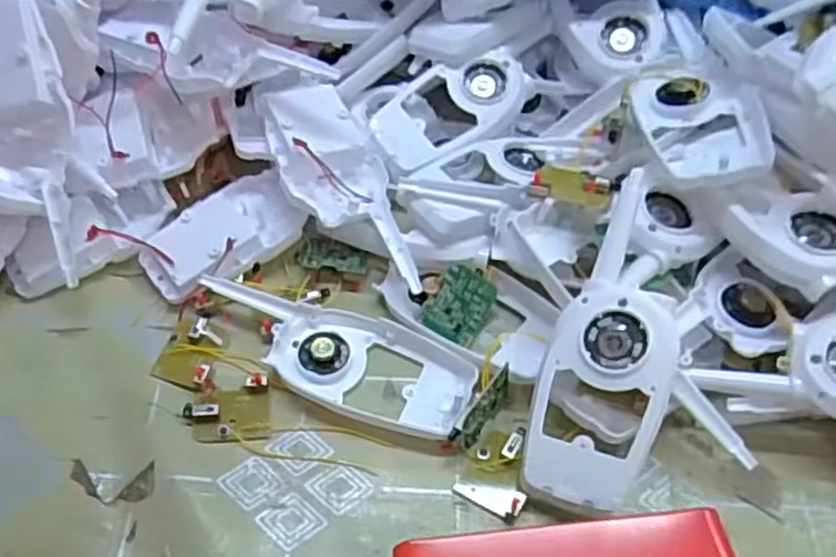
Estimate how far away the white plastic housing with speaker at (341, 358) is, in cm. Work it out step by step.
Opposite edges: (205, 287), (478, 365)
Physical size ≈ 15.8 cm
Size in pixels = √((478 - 205)² + (365 - 287)²) = 284 px
Focal length ≈ 740 px
Depth = focal length × physical size / size in pixels = 740 × 15.8 / 284 = 41.2 cm
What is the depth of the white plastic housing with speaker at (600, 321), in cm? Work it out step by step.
Opposite edges: (644, 170), (536, 497)
Physical size ≈ 16.6 cm
Size in pixels = √((644 - 536)² + (497 - 170)²) = 344 px
Depth = focal length × physical size / size in pixels = 740 × 16.6 / 344 = 35.7 cm
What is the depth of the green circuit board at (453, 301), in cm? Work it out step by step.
Opposite edges: (483, 270), (438, 335)
Physical size ≈ 4.5 cm
Size in pixels = √((483 - 438)² + (335 - 270)²) = 79 px
Depth = focal length × physical size / size in pixels = 740 × 4.5 / 79 = 42.2 cm
